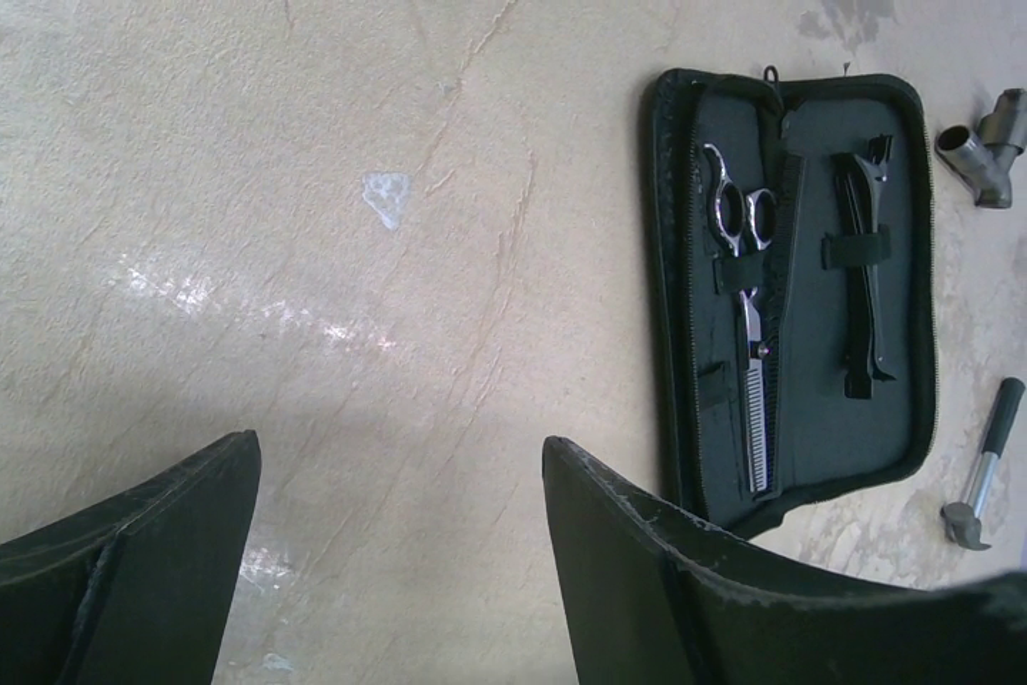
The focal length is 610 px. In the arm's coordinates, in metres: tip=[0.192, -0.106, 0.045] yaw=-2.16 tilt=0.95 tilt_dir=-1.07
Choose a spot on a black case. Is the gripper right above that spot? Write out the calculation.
Black case: pixel (847, 443)
Going straight down, the gripper lands at: (331, 426)
Gap right in the image ≈ 0.289 m
Gap up in the image ≈ -0.032 m
Image right, in the arm's axes = (cos(yaw), sin(yaw)) = (cos(-2.16), sin(-2.16)) = (-0.556, -0.831)
Image up, in the arm's axes = (-sin(yaw), cos(yaw)) = (0.831, -0.556)
Move = gap right × image right + gap up × image up = 0.289 × (-0.556, -0.831) + (-0.032) × (0.831, -0.556) = (-0.187, -0.222) m
Goal = tip + move = (0.192, -0.106) + (-0.187, -0.222) = (0.005, -0.328) m
Distance to move = √((-0.187)² + (-0.222)²) = 0.290 m
Lined up (within 0.02 m)? 0.290 ≥ 0.02, so no
